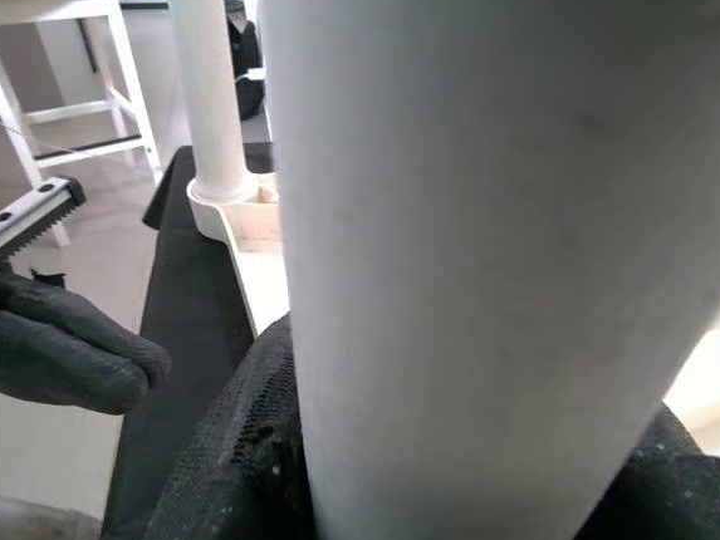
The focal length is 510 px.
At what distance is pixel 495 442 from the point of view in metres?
0.058

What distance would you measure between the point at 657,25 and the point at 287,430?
0.055m

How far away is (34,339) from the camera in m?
0.182

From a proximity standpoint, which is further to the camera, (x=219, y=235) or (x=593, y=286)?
(x=219, y=235)

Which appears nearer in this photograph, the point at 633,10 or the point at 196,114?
the point at 633,10

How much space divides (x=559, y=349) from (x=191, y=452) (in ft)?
0.143

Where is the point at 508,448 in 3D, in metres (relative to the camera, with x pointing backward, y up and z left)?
(-0.058, -0.020, -0.017)

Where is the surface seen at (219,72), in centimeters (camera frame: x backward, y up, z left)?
(-40.4, 15.7, 11.2)

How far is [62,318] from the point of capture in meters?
0.191

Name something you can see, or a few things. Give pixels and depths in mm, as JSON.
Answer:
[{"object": "leg", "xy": [512, 217], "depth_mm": 44}]

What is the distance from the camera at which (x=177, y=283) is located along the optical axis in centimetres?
36.7

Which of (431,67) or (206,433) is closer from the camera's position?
(431,67)

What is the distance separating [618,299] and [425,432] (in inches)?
1.01

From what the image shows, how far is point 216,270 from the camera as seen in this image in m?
0.378

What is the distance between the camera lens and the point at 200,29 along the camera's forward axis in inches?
14.96

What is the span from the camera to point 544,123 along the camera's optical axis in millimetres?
40

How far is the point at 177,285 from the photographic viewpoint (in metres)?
0.366
